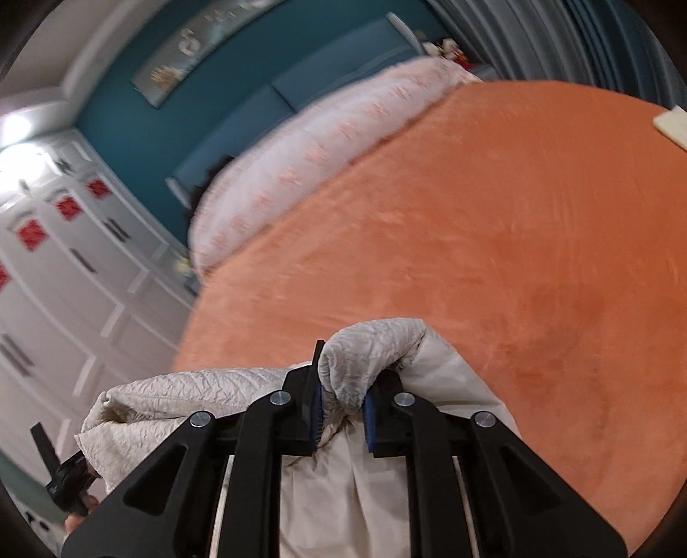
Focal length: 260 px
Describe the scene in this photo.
A bedroom is seen at a tilt, with a large bed, a blue headboard and a teal wall with a picture on it. White cupboards line the left side and grey-blue curtains hang at the top right. In front, a black gripper has hold of some pale quilted fabric, and another black device shows at the lower left.
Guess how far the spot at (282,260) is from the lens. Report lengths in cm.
Maybe 75 cm.
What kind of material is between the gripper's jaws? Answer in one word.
Fabric
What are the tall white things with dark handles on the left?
Cupboard doors
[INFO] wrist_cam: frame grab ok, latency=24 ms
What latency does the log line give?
The log line gives a latency of 24 ms.
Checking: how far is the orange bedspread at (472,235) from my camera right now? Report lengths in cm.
Its depth is about 37 cm.
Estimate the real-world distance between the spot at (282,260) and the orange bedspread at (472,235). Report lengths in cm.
Roughly 54 cm.
